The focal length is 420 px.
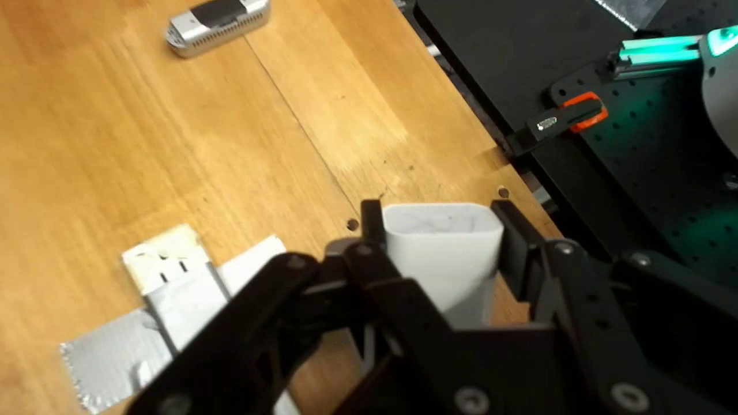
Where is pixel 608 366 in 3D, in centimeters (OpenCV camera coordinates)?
(4.1, 2.7, 7.3)

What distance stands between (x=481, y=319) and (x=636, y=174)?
297 mm

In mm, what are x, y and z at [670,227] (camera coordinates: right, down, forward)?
(257, 16, 363)

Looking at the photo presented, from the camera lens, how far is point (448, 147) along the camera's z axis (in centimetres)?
36.4

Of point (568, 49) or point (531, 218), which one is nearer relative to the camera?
point (531, 218)

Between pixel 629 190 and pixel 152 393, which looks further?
pixel 629 190

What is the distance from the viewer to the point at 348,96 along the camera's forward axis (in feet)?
1.186

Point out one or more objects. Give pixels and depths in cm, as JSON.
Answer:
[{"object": "white adaptor", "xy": [443, 260], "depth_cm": 15.0}]

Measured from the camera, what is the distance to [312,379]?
0.284 meters

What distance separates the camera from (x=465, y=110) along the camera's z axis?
380 millimetres

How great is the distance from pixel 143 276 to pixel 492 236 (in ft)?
0.705

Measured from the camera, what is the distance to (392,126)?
36.1 cm

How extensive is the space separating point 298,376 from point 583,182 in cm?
28.7

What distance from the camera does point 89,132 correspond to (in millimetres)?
309

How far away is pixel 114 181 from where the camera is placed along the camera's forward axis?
0.989 ft

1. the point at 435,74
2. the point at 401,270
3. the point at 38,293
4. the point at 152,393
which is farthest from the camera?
the point at 435,74

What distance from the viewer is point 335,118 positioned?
1.156ft

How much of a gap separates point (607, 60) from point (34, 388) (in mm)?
519
